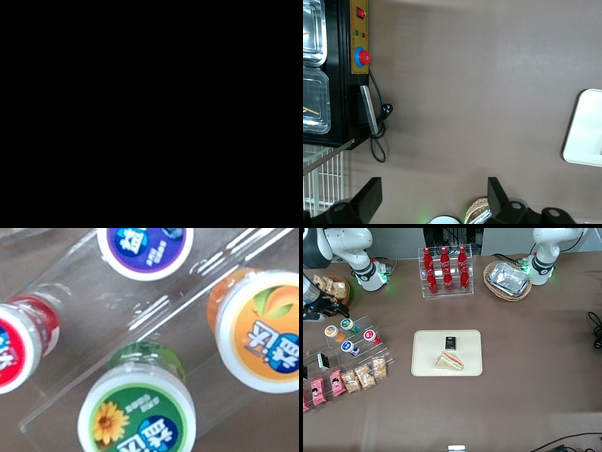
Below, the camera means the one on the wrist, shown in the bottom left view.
Question: I'd like to know the distance between the orange gum @ (280,330) and the green gum @ (136,424).
A: 3.1 inches
B: 1.8 inches
C: 1.1 inches
Answer: A

Question: Estimate how far from the lens the spot at (126,280) is.
A: 16.5 inches
B: 31.8 inches
Answer: A

Question: What's the depth to the spot at (171,424)?
A: 8.0 inches
B: 5.4 inches
C: 3.6 inches
Answer: A

Question: Give the 3D distance separating the spot at (88,269) and the spot at (126,280).
A: 1.5 inches
B: 0.8 inches
C: 0.4 inches
D: 0.2 inches
Answer: A

Question: how far behind the orange gum @ (280,330), depth-wise, is the spot at (106,240)?
A: 2.3 inches
B: 0.5 inches
C: 1.1 inches
Answer: A

Question: What's the length of the vector from the spot at (82,429) to the spot at (171,424)?
A: 10.9 inches
B: 1.7 inches
C: 5.8 inches
D: 3.1 inches
Answer: B

Question: Relative to the spot at (82,429), how far back does the spot at (88,269) sit?
A: 17.1 inches
B: 4.1 inches
C: 2.0 inches
D: 8.4 inches
Answer: D

